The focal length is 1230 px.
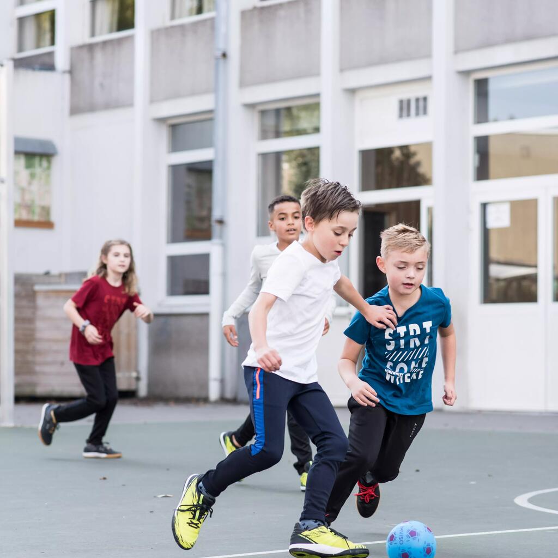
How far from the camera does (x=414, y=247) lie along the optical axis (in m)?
5.66

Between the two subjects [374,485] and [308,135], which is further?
[308,135]

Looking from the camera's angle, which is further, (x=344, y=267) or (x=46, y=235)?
(x=46, y=235)

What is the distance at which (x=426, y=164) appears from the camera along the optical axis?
15.2m

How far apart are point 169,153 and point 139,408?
437cm

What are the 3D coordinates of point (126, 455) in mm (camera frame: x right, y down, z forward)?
(-1233, 1422, 9945)

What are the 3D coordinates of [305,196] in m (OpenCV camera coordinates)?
(0.12, -0.37, 5.59)

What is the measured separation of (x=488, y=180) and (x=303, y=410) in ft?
31.0

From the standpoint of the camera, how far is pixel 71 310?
9.51m

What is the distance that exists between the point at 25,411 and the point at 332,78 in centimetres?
562

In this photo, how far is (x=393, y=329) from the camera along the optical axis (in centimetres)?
573

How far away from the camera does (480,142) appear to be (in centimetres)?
1466

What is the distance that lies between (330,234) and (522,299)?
9130mm

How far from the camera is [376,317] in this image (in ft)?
18.5

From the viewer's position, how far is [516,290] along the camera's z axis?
14.3m

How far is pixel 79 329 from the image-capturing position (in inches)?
377

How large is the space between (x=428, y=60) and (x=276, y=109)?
114 inches

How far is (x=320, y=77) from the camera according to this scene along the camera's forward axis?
51.9 ft

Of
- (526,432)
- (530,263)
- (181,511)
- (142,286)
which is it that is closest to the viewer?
(181,511)

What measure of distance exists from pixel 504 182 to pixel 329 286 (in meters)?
9.19

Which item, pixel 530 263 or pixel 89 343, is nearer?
pixel 89 343

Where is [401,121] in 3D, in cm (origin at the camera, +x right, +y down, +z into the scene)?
(154, -197, 1547)

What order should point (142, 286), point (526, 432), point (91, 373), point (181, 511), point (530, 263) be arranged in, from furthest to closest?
point (142, 286) > point (530, 263) > point (526, 432) > point (91, 373) > point (181, 511)
